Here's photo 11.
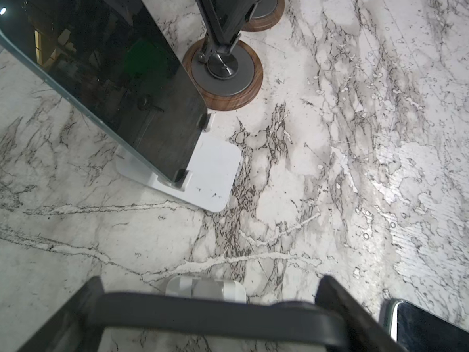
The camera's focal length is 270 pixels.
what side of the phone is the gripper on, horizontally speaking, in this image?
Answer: right
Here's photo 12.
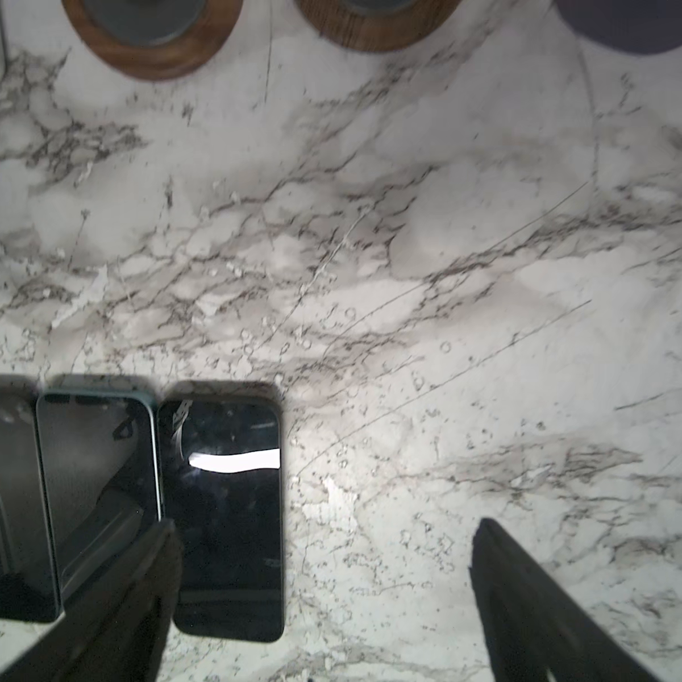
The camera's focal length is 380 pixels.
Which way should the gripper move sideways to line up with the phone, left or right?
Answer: left
